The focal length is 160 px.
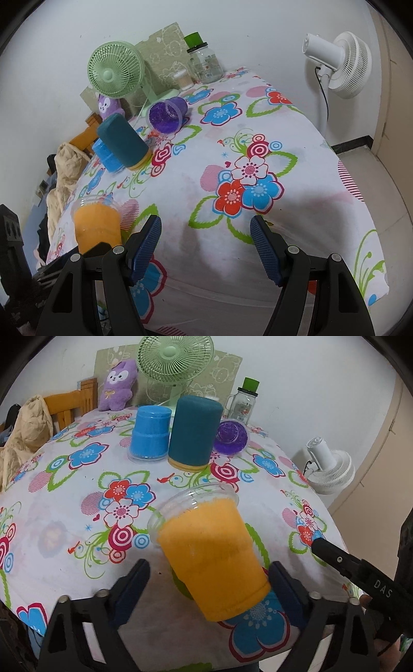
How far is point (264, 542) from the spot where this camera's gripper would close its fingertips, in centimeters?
8.6

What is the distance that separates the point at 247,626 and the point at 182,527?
0.107 m

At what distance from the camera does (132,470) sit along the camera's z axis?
0.696 ft

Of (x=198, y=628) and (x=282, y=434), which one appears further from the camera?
(x=282, y=434)

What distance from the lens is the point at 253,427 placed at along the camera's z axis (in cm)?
54.2

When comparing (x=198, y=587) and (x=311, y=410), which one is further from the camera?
(x=311, y=410)

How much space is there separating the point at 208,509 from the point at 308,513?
238 mm

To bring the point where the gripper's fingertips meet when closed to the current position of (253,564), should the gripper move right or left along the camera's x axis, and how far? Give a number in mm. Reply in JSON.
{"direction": "right", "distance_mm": 30}

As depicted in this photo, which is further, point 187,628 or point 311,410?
point 311,410

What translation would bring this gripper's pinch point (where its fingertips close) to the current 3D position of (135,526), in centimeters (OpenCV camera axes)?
(-7.6, -2.4, 2.4)

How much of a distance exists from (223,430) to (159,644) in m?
0.350

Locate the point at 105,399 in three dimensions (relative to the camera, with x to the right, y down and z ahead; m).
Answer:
(-0.375, -0.426, 0.364)

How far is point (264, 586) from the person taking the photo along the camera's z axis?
0.095m

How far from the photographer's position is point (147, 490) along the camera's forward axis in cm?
19.2

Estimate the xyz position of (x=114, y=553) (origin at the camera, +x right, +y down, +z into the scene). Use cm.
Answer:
(-9.0, 3.5, 12.9)

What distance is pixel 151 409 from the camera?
7.28 inches

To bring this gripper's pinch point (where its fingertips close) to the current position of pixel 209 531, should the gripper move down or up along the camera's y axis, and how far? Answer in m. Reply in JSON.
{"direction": "up", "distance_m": 0.026}

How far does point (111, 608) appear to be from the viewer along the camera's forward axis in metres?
0.058

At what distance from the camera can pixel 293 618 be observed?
0.063 meters

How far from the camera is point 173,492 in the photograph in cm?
20.0

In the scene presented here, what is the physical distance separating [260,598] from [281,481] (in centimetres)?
26.2

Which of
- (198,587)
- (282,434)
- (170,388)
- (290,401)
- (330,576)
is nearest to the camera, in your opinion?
(198,587)

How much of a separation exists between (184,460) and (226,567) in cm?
17.9

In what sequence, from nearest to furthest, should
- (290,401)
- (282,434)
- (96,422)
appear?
(96,422), (290,401), (282,434)

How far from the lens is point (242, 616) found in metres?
0.120

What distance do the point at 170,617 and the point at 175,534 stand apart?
0.238 ft

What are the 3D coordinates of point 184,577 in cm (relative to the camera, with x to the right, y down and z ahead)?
(-1.6, 4.1, 9.9)
